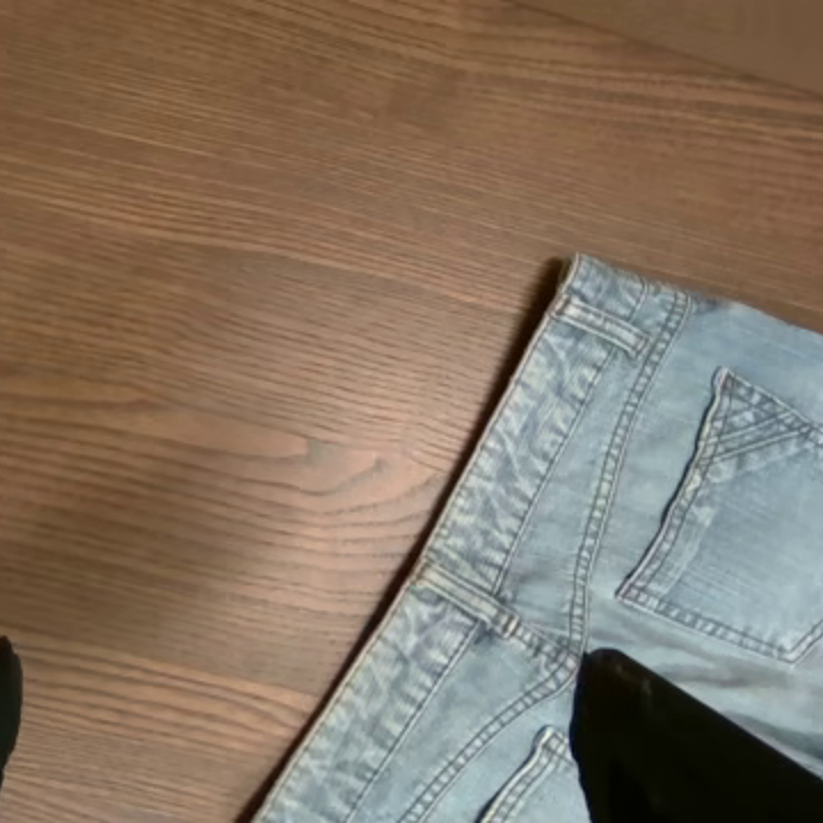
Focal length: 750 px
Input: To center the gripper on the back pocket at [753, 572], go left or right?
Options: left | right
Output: right
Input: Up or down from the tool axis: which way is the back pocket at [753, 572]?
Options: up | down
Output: down
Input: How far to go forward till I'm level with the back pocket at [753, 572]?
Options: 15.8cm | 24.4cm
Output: 24.4cm
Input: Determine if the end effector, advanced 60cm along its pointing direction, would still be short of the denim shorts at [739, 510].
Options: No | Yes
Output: No
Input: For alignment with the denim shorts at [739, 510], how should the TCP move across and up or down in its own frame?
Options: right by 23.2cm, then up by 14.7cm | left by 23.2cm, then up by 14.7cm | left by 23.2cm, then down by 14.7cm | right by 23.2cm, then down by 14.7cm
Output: right by 23.2cm, then down by 14.7cm
